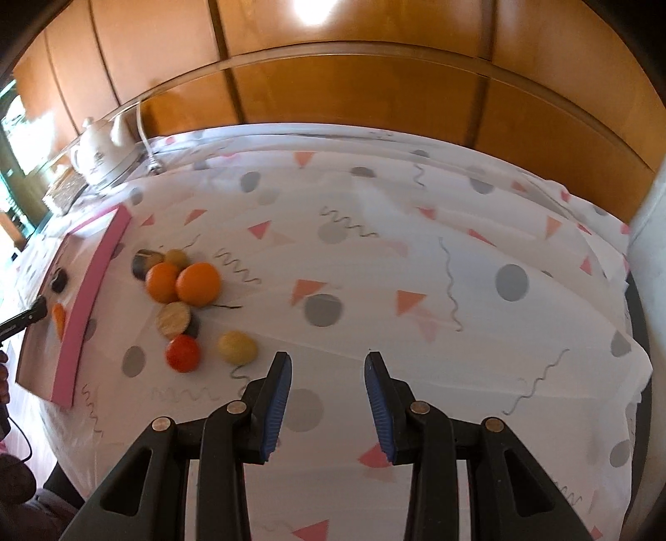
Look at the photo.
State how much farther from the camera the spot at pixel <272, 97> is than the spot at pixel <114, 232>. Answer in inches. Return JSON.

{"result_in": 2}

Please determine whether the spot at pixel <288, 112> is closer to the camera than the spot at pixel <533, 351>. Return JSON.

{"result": false}

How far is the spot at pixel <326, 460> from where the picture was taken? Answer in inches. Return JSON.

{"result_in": 6}

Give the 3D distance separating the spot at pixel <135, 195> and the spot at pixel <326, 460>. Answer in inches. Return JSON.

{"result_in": 18}

